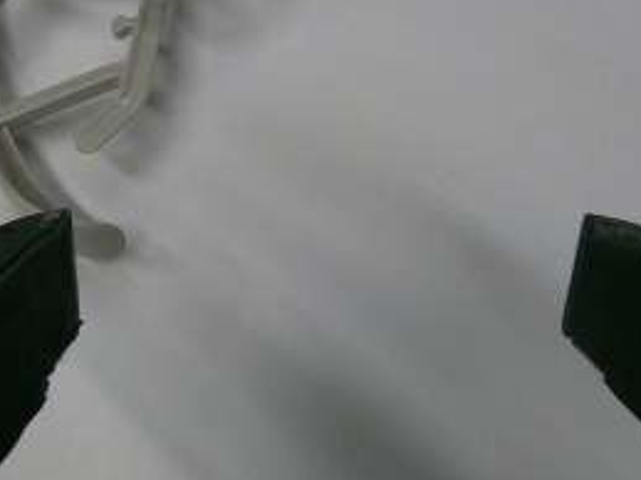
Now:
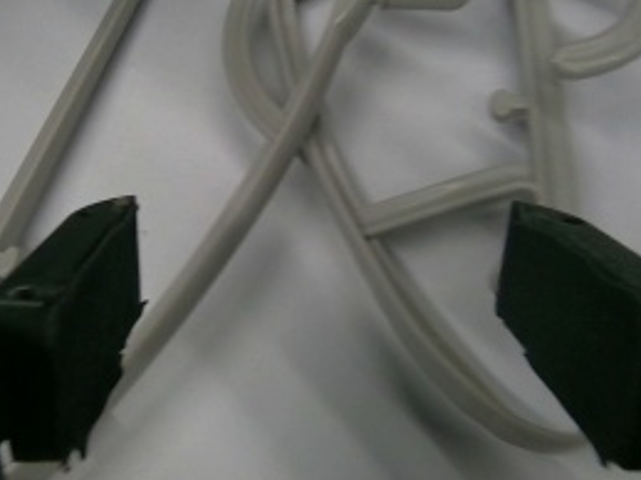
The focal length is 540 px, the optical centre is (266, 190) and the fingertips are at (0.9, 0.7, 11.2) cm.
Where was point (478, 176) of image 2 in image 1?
[85, 74]
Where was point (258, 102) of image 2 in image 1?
out of view
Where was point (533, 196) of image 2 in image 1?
[119, 82]
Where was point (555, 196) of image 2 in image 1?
[133, 80]
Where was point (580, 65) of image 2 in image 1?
out of view
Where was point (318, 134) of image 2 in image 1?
out of view
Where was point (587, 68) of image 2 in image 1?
out of view
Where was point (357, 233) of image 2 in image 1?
out of view
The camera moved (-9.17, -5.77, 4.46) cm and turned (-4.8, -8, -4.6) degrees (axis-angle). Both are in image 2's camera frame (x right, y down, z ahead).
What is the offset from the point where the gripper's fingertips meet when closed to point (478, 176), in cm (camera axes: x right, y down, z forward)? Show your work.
Same point in image 1: (85, 74)
Lens distortion: small
Corrected for the turn = (85, 74) rotated by (4.8, 8, 4.6) degrees = (174, 20)
Parallax in x = 174 - 478 = -304 px
Pixels from centre = 174 - 266 = -92 px
Depth = (focal length × move right - pixels from centre × move ahead) / parallax = (540 × (-9.17) - (-92) × 4.46) / (-304) = (-4951.8 - (-410.32)) / (-304) = -4541.48 / (-304) = 14.9 cm
Right of the camera = (x - centre x) × depth / focal length = (478 - 266) × 14.9 / 540 = 5.8 cm
Down from the camera = (y - centre y) × depth / focal length = (176 - 190) × 14.9 / 540 = -0.4 cm
Offset = (right, down, depth) - fingertips = (5.8, -0.4, 14.9) - (0.9, 0.7, 11.2) = (4.9, -1.1, 3.7) cm
Is that point where the fingertips would close? no
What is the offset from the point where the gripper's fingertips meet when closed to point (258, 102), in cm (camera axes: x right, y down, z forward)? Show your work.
Same point in image 1: out of view, so can't triangulate
Depth by eye ≈ 17.0 cm
Right of the camera = (x - centre x) × depth / focal length = (258 - 266) × 17.0 / 540 = -0.3 cm
Down from the camera = (y - centre y) × depth / focal length = (102 - 190) × 17.0 / 540 = -2.8 cm
Offset = (right, down, depth) - fingertips = (-0.3, -2.8, 17.0) - (0.9, 0.7, 11.2) = (-1.2, -3.5, 5.8) cm
Is that point where the fingertips would close? no
